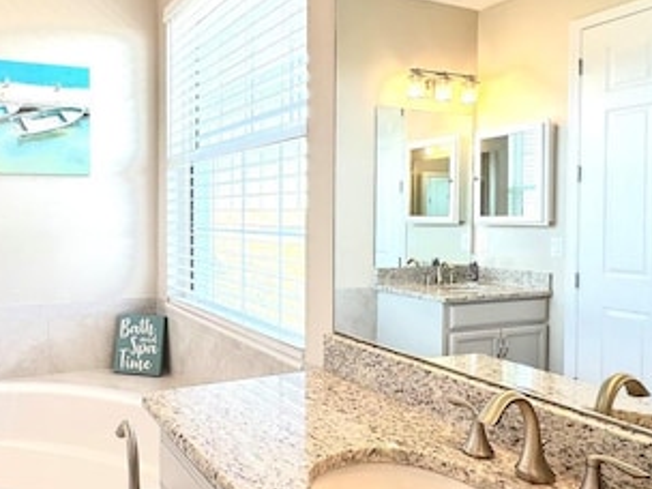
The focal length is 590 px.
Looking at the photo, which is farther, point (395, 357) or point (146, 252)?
point (146, 252)

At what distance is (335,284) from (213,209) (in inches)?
40.5

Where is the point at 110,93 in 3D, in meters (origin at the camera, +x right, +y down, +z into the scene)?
(-1.12, -0.78, 2.82)

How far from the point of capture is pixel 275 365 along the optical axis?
2.05 meters

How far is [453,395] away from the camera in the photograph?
134 centimetres

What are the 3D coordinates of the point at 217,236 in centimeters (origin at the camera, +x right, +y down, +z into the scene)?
(-50, -4, 256)

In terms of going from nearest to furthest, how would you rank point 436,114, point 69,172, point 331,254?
1. point 436,114
2. point 331,254
3. point 69,172

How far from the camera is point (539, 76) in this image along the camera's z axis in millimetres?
1256

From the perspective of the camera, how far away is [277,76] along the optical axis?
6.89 ft

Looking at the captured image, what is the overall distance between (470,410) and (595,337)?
0.90ft

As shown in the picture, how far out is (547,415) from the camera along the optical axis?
115 centimetres

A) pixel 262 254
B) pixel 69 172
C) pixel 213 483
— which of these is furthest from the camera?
pixel 69 172

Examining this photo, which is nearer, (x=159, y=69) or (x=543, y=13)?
(x=543, y=13)

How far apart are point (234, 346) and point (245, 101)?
38.1 inches

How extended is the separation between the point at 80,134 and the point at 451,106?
1.98 metres

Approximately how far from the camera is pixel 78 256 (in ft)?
9.09

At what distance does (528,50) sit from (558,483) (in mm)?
794

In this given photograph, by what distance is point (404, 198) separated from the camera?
1.57 metres

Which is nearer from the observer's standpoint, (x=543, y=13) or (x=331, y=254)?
(x=543, y=13)

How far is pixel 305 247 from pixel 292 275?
178mm

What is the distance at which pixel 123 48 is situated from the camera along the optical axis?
285 cm

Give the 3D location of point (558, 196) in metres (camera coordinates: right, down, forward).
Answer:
(0.41, -0.10, 1.23)

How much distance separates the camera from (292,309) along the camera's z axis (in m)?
2.06
